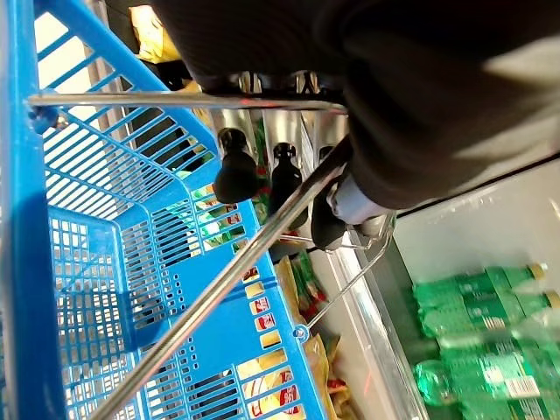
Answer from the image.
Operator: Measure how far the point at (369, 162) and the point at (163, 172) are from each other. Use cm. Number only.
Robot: 29.7
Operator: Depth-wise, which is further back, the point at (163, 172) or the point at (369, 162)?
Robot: point at (163, 172)
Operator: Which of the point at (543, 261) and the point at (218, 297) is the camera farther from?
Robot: point at (543, 261)
